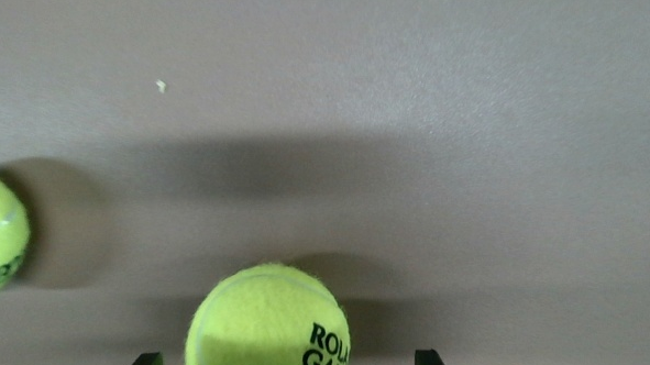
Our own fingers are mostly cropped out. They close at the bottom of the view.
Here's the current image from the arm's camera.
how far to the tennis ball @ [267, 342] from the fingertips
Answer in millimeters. Roughly 14 mm.
